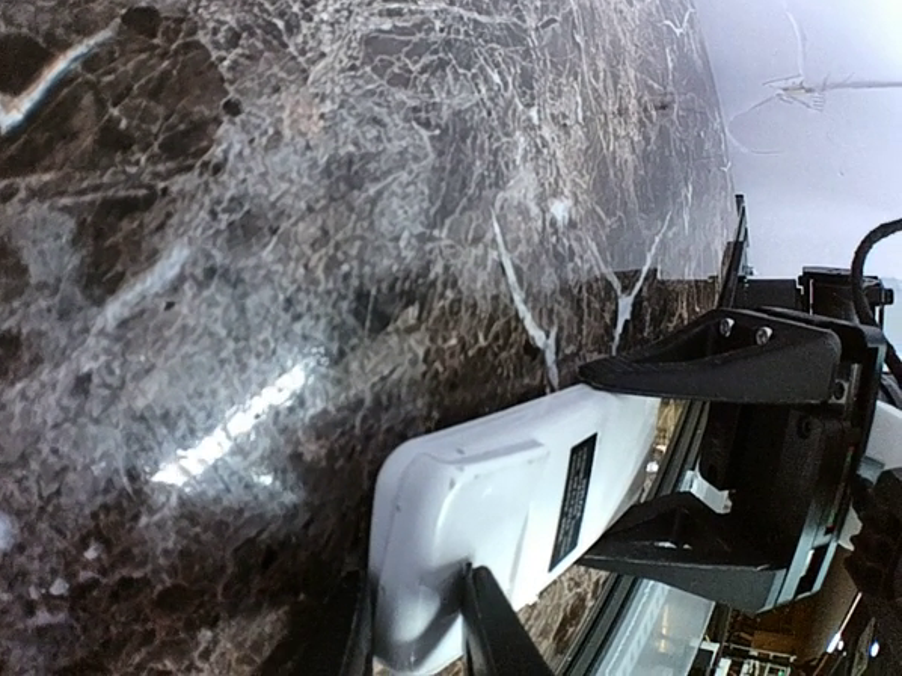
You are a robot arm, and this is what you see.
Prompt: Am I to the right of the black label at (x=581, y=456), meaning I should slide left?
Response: Nope

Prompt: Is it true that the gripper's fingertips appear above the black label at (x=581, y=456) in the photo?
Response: Nope.

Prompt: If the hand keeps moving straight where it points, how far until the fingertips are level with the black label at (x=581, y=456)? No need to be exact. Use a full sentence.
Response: The forward offset of the black label at (x=581, y=456) from the gripper's fingertips along the gripper's axis is 0.04 m.

